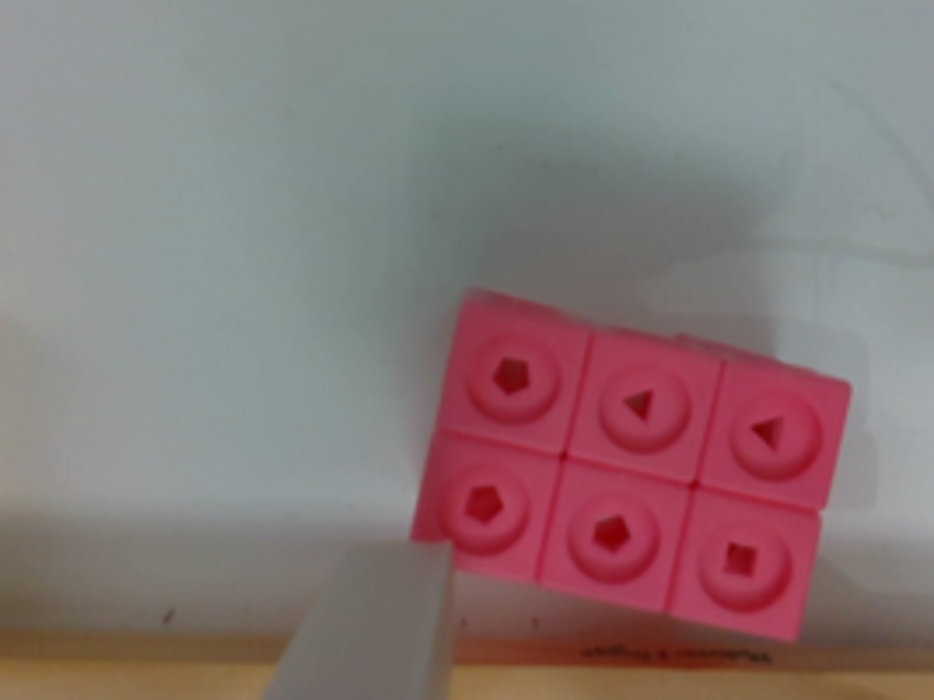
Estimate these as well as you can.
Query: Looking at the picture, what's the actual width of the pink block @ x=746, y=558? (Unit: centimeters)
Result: 1.9
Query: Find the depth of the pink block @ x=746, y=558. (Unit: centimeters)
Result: 16.3
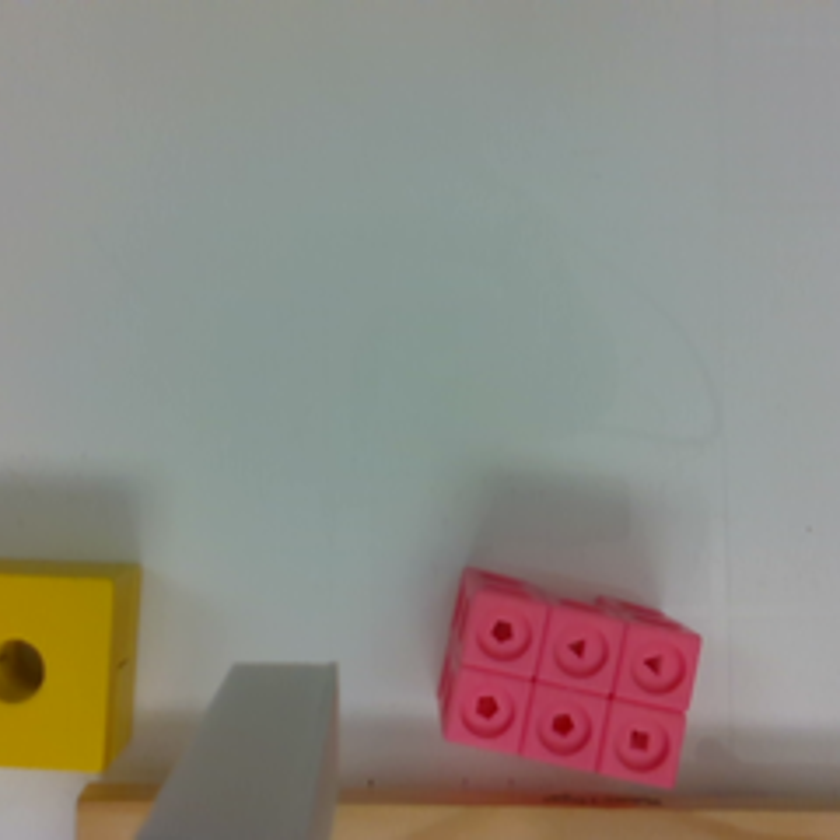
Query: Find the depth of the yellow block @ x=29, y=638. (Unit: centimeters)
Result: 28.0
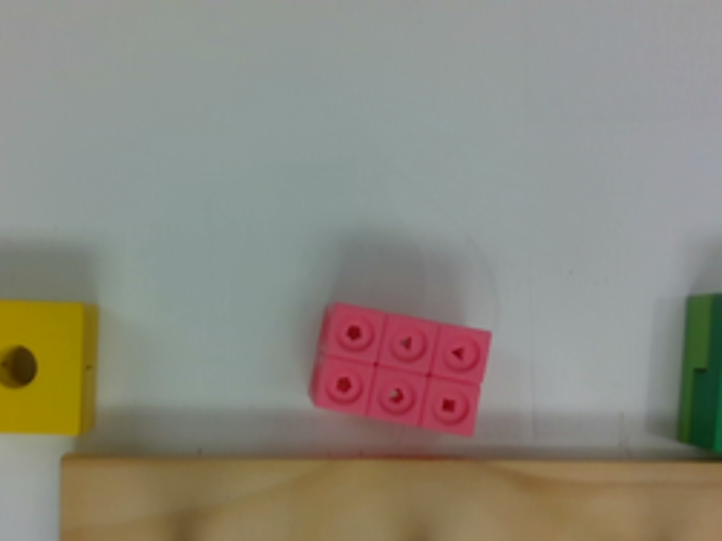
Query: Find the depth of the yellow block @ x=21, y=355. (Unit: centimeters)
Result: 34.8
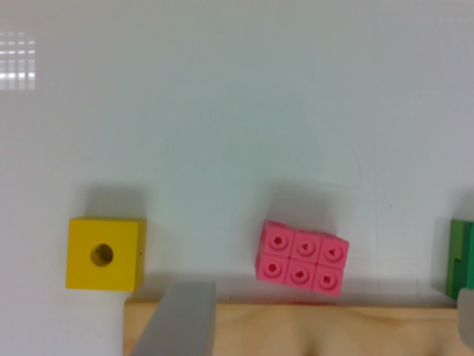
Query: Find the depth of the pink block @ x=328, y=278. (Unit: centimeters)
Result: 32.5
